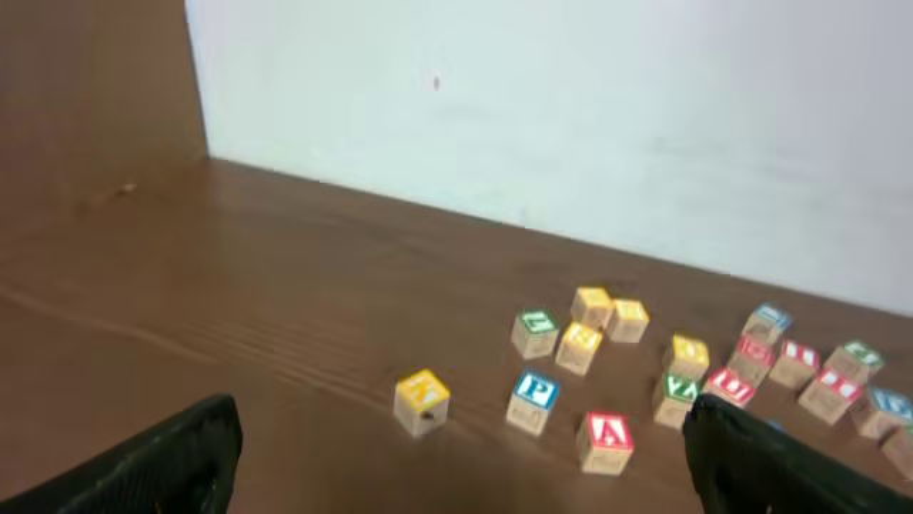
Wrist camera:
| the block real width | 1.6 inches |
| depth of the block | 12.8 inches |
